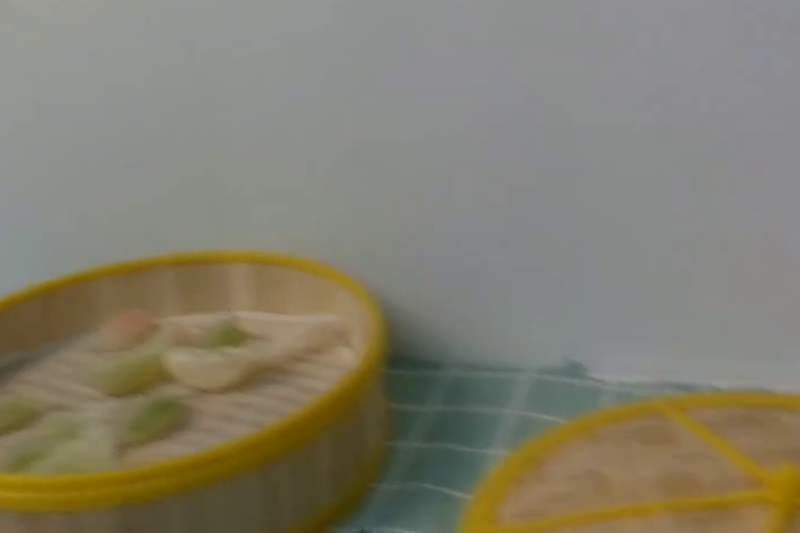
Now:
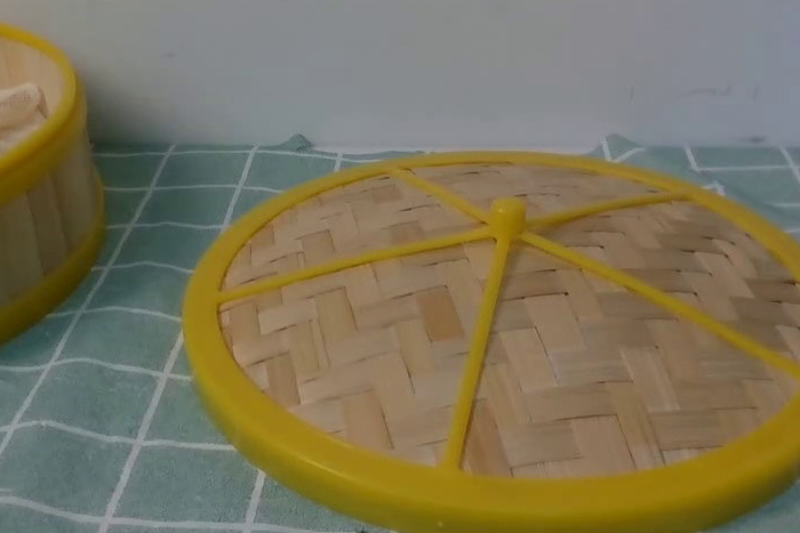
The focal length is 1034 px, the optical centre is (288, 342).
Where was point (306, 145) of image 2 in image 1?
[582, 371]
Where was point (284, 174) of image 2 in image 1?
[560, 401]
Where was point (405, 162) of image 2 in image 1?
[678, 403]
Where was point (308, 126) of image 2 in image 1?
[582, 353]
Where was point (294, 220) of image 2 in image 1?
[565, 458]
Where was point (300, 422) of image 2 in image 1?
out of view
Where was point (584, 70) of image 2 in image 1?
out of view
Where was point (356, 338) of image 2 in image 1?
out of view
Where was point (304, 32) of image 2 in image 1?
[582, 272]
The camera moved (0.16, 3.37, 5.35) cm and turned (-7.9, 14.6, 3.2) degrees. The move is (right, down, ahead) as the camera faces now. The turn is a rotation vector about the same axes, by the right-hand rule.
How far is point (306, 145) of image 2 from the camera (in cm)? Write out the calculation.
Same point in image 1: (582, 371)
Lens distortion: small
Without the rotation = (582, 371) rotated by (7.9, -14.6, -3.2) degrees = (309, 220)
Parallax in y = 220 - 145 = 75 px
Pixels from centre = 220 - 342 = -122 px
Depth = (focal length * move down - pixels from centre * move ahead) / parallax = (1034 * 3.37 - (-122) * 5.35) / 75 = (3484.58 - (-652.7)) / 75 = 4137.28 / 75 = 55.2 cm
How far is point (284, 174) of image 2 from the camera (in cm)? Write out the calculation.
Same point in image 1: (560, 401)
Lens distortion: small
Without the rotation = (560, 401) rotated by (7.9, -14.6, -3.2) degrees = (289, 250)
Parallax in y = 250 - 174 = 76 px
Pixels from centre = 250 - 342 = -92 px
Depth = (focal length * move down - pixels from centre * move ahead) / parallax = (1034 * 3.37 - (-92) * 5.35) / 76 = (3484.58 - (-492.2)) / 76 = 3976.78 / 76 = 52.3 cm
